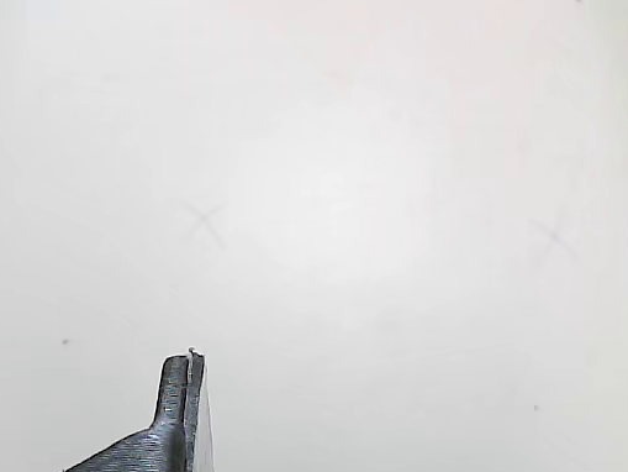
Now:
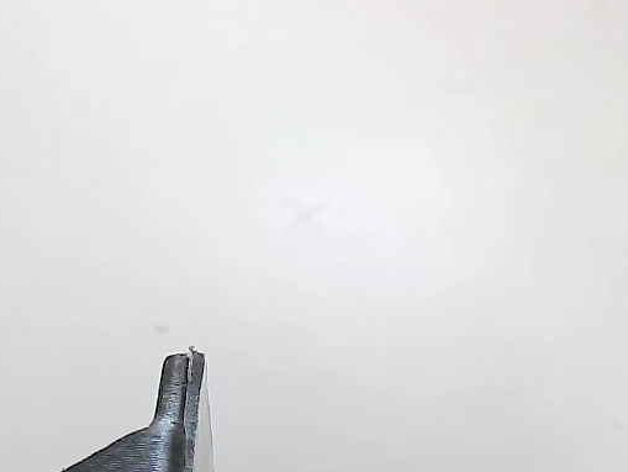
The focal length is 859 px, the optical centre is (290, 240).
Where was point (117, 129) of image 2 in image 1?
[18, 148]
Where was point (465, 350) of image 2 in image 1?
[373, 341]
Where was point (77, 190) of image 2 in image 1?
out of view
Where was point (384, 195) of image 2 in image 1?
[281, 193]
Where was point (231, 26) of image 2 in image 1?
[125, 38]
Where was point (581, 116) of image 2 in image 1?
[485, 96]
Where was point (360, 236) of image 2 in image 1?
[259, 235]
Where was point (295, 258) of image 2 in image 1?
[195, 262]
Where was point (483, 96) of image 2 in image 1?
[380, 85]
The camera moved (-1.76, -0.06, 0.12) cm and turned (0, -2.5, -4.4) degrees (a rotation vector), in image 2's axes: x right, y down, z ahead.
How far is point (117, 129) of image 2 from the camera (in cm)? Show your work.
In image 1: (18, 148)
Lens distortion: too large to triangulate
Depth ≈ 24.6 cm
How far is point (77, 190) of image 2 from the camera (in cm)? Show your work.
In image 1: out of view, so can't triangulate
Depth ≈ 23.7 cm
